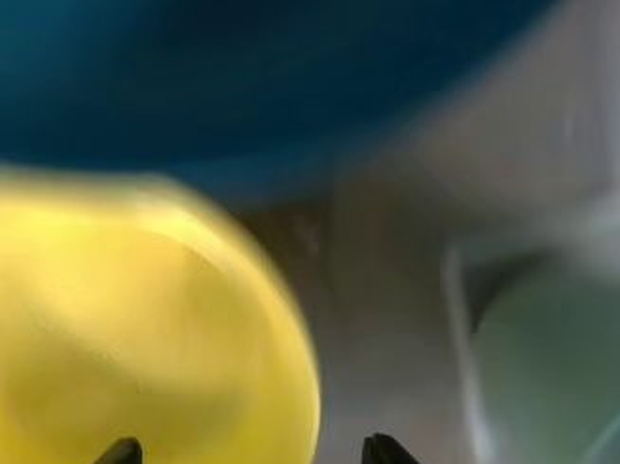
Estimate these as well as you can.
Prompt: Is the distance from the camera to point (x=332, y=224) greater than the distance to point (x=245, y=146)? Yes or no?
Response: Yes.

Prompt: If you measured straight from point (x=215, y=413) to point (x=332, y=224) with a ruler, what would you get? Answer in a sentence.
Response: They're about 7.5 centimeters apart.

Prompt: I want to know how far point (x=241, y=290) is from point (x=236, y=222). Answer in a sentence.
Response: It comes to 2.2 centimeters.

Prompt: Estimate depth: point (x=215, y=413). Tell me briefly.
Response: Estimated at 20.4 centimeters.

